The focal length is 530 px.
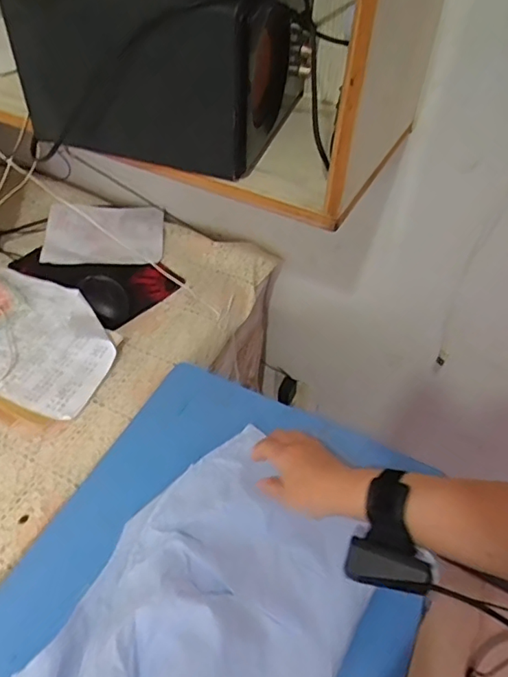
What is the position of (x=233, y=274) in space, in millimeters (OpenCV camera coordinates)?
(-37, -114, 933)

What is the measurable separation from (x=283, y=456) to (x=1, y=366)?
0.47 meters

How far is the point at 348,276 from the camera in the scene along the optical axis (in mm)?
949

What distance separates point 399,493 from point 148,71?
1.516ft

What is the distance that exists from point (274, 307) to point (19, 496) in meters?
0.59

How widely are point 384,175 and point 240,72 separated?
0.36 m

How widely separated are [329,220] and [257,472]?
301mm

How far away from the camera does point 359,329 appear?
103.7 cm

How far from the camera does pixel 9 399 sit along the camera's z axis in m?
0.73

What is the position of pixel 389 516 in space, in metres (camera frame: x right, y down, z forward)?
(0.117, 0.153, 0.466)

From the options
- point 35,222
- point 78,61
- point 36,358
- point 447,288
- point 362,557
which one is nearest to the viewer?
point 362,557

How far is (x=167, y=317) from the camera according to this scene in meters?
0.86

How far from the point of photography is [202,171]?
0.56 meters

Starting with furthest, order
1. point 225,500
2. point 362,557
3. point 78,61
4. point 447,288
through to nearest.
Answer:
point 447,288 → point 225,500 → point 78,61 → point 362,557

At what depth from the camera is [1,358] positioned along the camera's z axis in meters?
0.78

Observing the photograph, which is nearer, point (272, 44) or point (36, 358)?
point (272, 44)

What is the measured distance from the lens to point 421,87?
65.4cm

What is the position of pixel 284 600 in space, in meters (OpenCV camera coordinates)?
(0.030, 0.257, 0.538)

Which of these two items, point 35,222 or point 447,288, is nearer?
point 447,288

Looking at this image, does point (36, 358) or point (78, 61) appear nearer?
point (78, 61)

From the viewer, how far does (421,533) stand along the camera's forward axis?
0.46 m

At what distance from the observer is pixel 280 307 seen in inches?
42.45

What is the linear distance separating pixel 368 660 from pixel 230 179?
0.49 m
